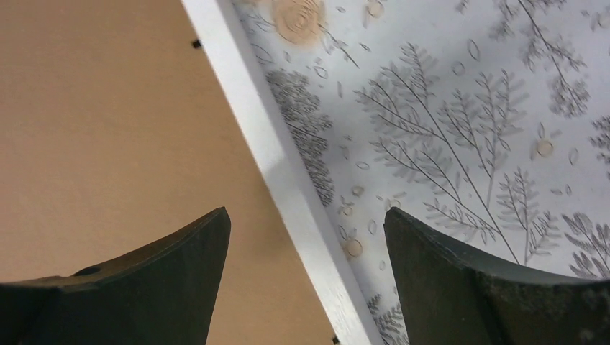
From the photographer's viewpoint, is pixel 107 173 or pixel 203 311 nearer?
pixel 203 311

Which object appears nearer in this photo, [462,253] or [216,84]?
[462,253]

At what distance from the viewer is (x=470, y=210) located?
0.579 feet

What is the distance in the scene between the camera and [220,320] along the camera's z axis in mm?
205

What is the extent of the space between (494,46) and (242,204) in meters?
0.163

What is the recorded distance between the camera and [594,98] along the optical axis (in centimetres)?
15.4

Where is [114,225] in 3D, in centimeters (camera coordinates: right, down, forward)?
(-12.9, 3.3, 20.6)

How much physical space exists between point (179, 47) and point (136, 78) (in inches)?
1.32

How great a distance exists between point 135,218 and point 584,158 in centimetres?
26.3

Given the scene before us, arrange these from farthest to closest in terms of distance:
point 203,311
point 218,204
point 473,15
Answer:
point 218,204
point 473,15
point 203,311

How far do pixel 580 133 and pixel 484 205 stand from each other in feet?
0.192

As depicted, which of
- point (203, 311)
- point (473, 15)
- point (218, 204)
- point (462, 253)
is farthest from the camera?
point (218, 204)

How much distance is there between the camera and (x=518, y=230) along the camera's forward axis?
173 mm

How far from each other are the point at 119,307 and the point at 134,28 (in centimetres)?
17.4

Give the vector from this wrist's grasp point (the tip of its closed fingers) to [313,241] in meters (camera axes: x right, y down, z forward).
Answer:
(0.004, 0.019, 0.028)

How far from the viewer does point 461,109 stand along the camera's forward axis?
0.551ft

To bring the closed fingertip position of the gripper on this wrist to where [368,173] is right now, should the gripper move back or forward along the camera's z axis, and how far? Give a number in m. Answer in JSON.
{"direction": "forward", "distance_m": 0.036}

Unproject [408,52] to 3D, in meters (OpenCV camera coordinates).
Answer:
(0.055, -0.067, 0.168)

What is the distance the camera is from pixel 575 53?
15.2 centimetres

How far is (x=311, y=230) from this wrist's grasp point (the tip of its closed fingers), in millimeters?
30

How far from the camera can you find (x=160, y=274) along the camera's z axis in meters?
0.082

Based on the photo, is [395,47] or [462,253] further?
[395,47]

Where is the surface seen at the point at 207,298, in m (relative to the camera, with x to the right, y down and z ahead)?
(-0.038, 0.047, 0.118)

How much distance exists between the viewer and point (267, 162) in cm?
17.2

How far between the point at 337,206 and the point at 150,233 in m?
0.123

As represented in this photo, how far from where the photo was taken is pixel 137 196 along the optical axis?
0.653ft

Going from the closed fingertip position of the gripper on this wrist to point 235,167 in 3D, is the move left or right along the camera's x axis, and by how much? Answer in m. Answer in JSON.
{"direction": "left", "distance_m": 0.042}
